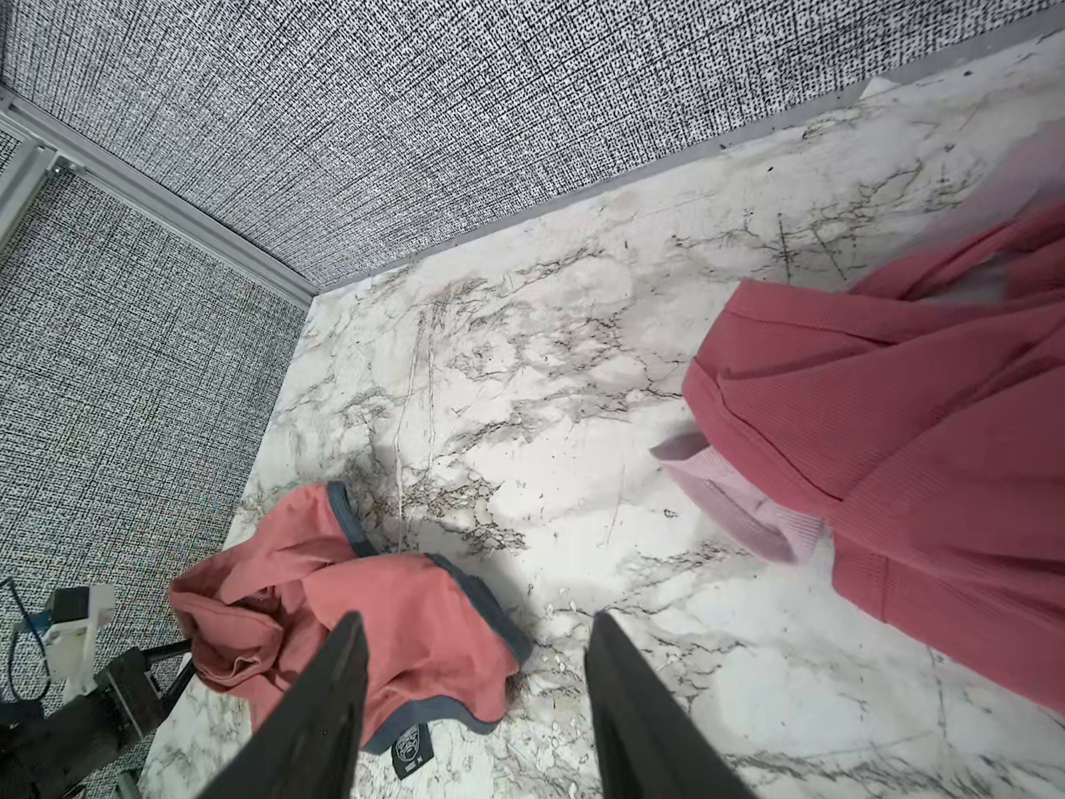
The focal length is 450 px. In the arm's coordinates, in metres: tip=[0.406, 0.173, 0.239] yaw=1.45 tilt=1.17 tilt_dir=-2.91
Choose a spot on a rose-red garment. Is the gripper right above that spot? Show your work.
Rose-red garment: pixel (937, 443)
Going straight down, the gripper lands at: (734, 668)
Offset right in the picture ≈ 0.106 m
Offset up in the picture ≈ 0.060 m
Picture right, in the arm's axes = (cos(yaw), sin(yaw)) = (cos(1.45), sin(1.45)) = (0.121, 0.993)
Picture up, in the arm's axes = (-sin(yaw), cos(yaw)) = (-0.993, 0.121)
Move = offset right × picture right + offset up × picture up = 0.106 × (0.121, 0.993) + 0.060 × (-0.993, 0.121) = (-0.047, 0.113) m
Goal = tip + move = (0.406, 0.173) + (-0.047, 0.113) = (0.359, 0.286) m
Length of the move = √((-0.047)² + 0.113²) = 0.122 m
Lined up (within 0.02 m)? 0.122 ≥ 0.02, so no
